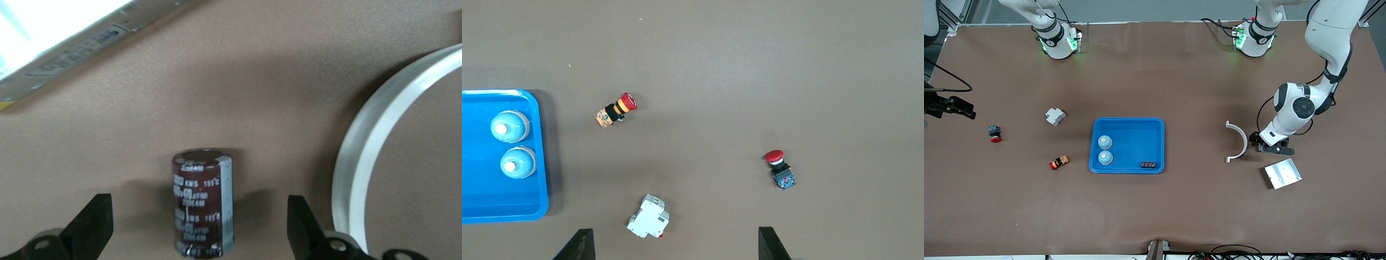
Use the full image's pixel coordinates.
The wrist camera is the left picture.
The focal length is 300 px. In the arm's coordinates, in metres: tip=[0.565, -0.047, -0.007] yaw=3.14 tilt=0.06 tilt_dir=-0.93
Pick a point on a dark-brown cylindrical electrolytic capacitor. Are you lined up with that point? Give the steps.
Dark-brown cylindrical electrolytic capacitor: at (201, 202)
Going straight down, the gripper lands at: (199, 211)
Error right in the image ~ 0.004 m
Error up in the image ~ 0.015 m
Image right, in the arm's axes = (cos(yaw), sin(yaw)) = (cos(3.14), sin(3.14)) = (-1.000, 0.002)
Image up, in the arm's axes = (-sin(yaw), cos(yaw)) = (-0.002, -1.000)
Move = error right * image right + error up * image up = 0.004 * (-1.000, 0.002) + 0.015 * (-0.002, -1.000) = (-0.004, -0.015) m
New position = tip + move = (0.565, -0.047) + (-0.004, -0.015) = (0.561, -0.062) m
Distance to move = sqrt((-0.004)**2 + (-0.015)**2) = 0.016 m
Lined up (within 0.02 m)? 0.016 < 0.02, so yes
